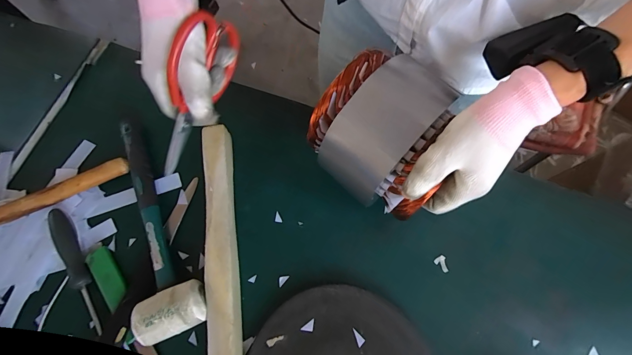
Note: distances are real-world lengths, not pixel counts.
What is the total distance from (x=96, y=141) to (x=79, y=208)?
9.8cm

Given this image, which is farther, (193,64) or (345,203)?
(345,203)

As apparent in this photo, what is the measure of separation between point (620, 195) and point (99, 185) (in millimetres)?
996

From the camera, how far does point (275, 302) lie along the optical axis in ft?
1.189

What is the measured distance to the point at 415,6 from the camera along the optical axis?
0.301m

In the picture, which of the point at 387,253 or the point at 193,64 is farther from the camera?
the point at 387,253

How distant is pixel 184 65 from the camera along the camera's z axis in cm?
26.2

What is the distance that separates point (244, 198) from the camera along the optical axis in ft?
1.320

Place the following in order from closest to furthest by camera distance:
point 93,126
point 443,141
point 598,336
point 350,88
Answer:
point 443,141 → point 350,88 → point 598,336 → point 93,126

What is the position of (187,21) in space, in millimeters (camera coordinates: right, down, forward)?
(-104, -127, 254)

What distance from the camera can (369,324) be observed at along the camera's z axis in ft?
1.123

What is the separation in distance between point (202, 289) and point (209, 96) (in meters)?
0.208

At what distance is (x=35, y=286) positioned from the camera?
1.206ft

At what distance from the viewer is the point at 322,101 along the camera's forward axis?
309 mm

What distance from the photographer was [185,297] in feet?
1.072

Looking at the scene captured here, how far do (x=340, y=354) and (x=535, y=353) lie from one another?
0.212 meters

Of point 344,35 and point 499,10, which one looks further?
point 344,35

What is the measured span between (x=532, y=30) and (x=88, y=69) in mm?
573

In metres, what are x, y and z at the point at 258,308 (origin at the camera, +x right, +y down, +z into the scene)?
(-0.066, 0.151, 0.361)

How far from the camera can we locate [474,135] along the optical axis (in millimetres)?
246

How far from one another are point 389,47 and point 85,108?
433mm

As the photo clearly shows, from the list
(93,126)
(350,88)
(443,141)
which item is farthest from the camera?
(93,126)

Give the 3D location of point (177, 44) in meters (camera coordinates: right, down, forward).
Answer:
(-0.112, -0.107, 0.252)
